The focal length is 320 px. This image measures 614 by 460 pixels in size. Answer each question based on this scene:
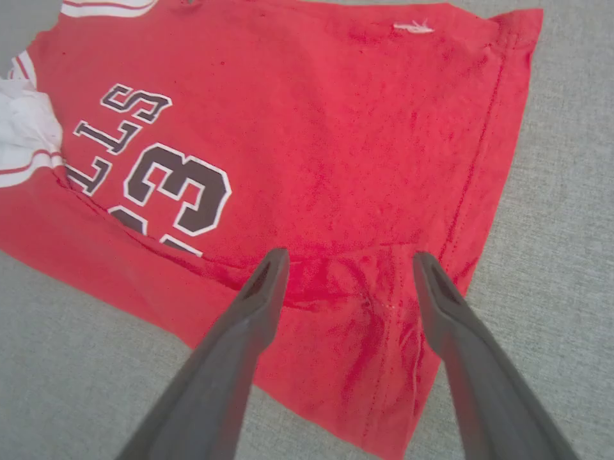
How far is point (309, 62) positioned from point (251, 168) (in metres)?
0.084

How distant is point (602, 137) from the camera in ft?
0.477

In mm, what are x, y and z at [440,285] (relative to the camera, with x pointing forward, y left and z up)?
(86, -38, -16)

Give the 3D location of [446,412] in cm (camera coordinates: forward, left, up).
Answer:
(13.4, -6.2, -8.1)

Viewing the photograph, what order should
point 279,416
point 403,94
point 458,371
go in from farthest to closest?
point 403,94
point 279,416
point 458,371

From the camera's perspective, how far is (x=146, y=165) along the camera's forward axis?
0.226 m

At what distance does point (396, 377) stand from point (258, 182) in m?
0.129

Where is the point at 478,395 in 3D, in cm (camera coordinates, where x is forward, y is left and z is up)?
(6.0, -3.4, -3.3)

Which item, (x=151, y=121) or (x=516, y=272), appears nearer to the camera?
(x=516, y=272)

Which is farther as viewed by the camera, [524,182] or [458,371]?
[524,182]

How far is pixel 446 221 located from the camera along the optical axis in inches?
6.00

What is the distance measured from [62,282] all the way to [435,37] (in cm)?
28.8

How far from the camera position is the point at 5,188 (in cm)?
26.4

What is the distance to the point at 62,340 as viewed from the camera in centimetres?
21.6

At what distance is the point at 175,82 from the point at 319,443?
0.834 feet

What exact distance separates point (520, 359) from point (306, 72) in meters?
0.204

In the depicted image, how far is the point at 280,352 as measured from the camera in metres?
0.159

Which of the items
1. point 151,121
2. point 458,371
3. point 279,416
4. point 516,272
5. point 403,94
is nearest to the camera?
point 458,371

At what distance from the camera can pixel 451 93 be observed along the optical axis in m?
0.172

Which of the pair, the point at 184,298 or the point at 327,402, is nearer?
the point at 327,402

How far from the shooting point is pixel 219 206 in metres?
0.196

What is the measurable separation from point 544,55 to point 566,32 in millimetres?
24

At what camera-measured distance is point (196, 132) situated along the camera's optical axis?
0.220 m
